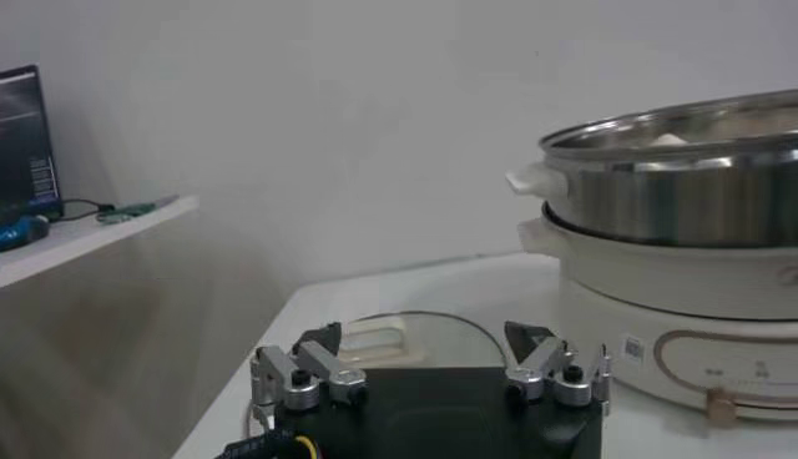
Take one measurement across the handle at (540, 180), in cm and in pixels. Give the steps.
Physical size ≈ 5.5 cm
Opposite edges: (508, 180), (566, 180)
Apparent size = 566 − 508 = 58 px
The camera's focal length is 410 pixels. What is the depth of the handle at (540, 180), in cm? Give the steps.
Depth = focal length × physical size / apparent size = 410 × 5.5 / 58 = 38.9 cm
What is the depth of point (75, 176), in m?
0.77
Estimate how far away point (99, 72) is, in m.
0.71
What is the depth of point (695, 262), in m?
0.29
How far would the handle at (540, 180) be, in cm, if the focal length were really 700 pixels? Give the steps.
Depth = focal length × physical size / apparent size = 700 × 5.5 / 58 = 66.4 cm
